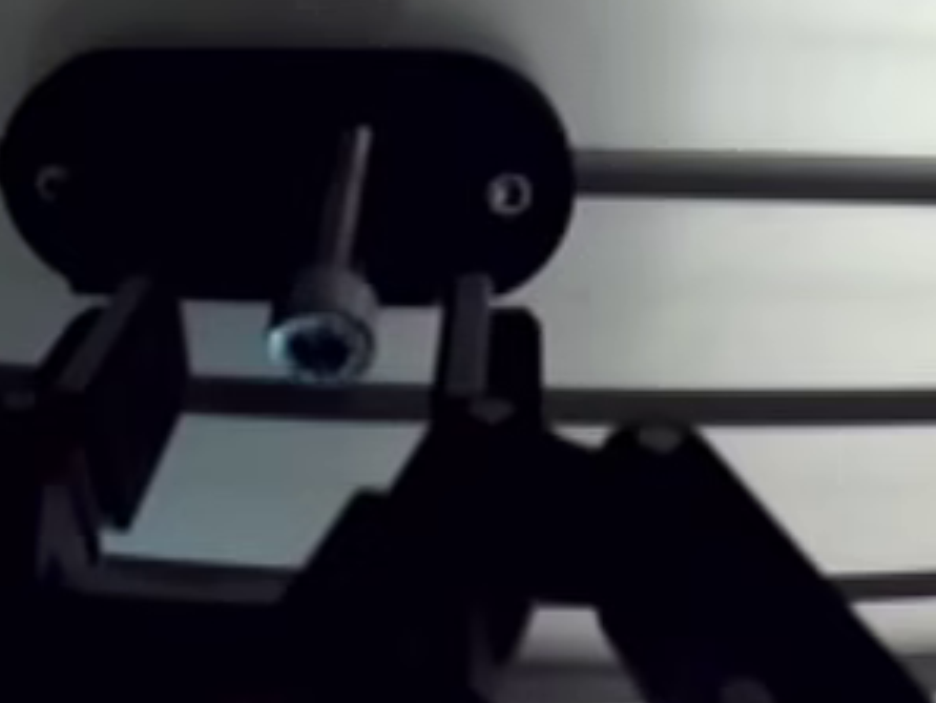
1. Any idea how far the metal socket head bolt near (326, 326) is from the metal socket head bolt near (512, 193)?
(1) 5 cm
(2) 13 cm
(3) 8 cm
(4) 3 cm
(1)
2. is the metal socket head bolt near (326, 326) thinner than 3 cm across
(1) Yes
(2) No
(1)
